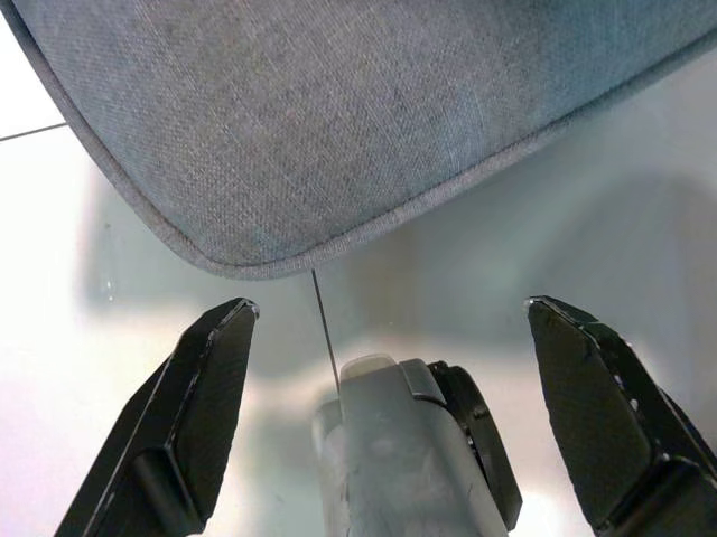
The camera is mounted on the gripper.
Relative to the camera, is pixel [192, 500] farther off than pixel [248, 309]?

no

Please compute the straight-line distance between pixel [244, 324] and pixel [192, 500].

1.7 in

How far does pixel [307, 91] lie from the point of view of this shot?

5.3 in

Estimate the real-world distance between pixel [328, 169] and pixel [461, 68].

2.0 in

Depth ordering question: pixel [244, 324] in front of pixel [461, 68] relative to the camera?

yes

